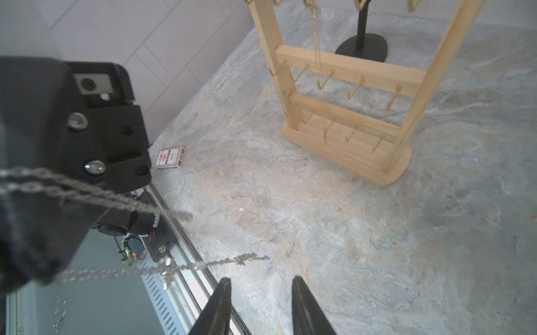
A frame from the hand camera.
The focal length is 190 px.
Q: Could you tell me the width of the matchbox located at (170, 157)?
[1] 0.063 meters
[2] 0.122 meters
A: 1
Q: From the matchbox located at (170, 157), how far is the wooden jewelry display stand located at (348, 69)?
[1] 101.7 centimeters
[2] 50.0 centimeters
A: 2
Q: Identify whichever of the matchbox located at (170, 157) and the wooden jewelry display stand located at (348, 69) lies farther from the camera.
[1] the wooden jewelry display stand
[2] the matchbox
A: 2
